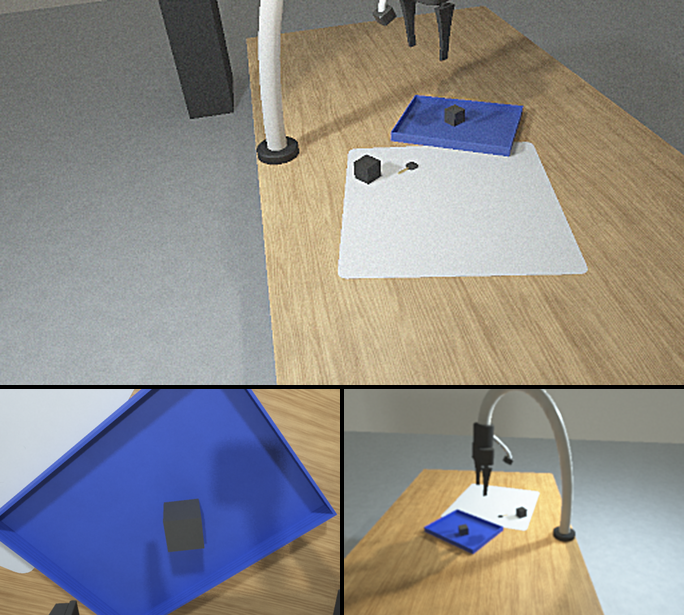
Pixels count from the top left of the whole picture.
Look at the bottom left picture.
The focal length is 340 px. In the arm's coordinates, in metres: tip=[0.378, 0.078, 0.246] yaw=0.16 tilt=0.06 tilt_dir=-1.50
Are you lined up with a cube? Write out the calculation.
Cube: at (182, 525)
Going straight down, the gripper lands at: (187, 441)
Gap right in the image ~ -0.007 m
Gap up in the image ~ -0.062 m
Image right, in the arm's axes = (cos(yaw), sin(yaw)) = (cos(0.16), sin(0.16)) = (0.987, 0.159)
Image up, in the arm's axes = (-sin(yaw), cos(yaw)) = (-0.159, 0.987)
Move = gap right * image right + gap up * image up = -0.007 * (0.987, 0.159) + (-0.062) * (-0.159, 0.987) = (0.003, -0.062) m
Target = tip + move = (0.378, 0.078) + (0.003, -0.062) = (0.381, 0.016) m
Distance to move = sqrt(0.003**2 + (-0.062)**2) = 0.062 m
Lined up (within 0.02 m)? 0.062 >= 0.02, so no
